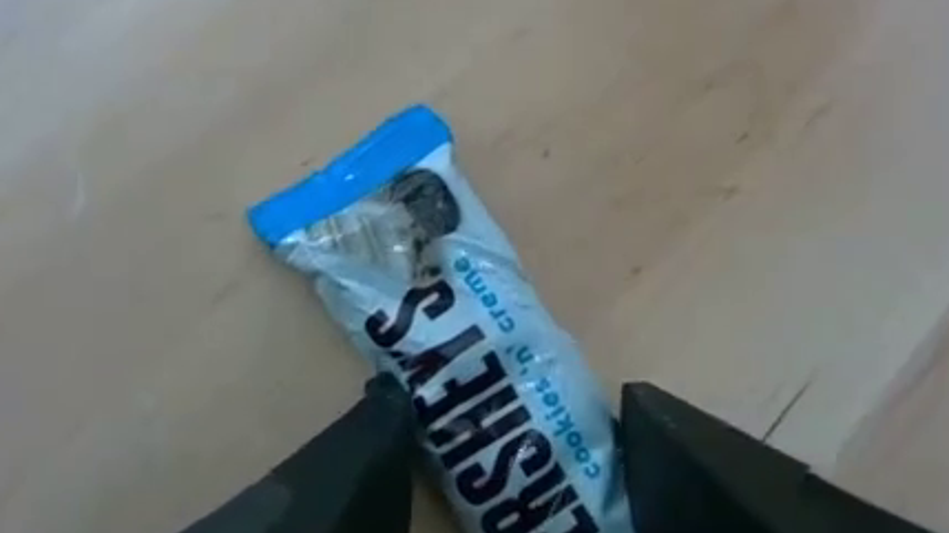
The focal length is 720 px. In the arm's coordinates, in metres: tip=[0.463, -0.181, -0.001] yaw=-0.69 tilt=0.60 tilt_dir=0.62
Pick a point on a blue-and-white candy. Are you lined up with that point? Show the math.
Blue-and-white candy: pixel (470, 370)
Going straight down, the gripper lands at: (519, 412)
Offset right in the image ≈ -0.009 m
Offset up in the image ≈ 0.005 m
Image right, in the arm's axes = (cos(yaw), sin(yaw)) = (cos(-0.69), sin(-0.69)) = (0.771, -0.637)
Image up, in the arm's axes = (-sin(yaw), cos(yaw)) = (0.637, 0.771)
Move = offset right · image right + offset up · image up = -0.009 · (0.771, -0.637) + 0.005 · (0.637, 0.771) = (-0.004, 0.010) m
New position = tip + move = (0.463, -0.181) + (-0.004, 0.010) = (0.459, -0.171) m
Distance to move = √((-0.004)² + 0.010²) = 0.011 m
Lined up (within 0.02 m)? 0.011 < 0.02, so yes
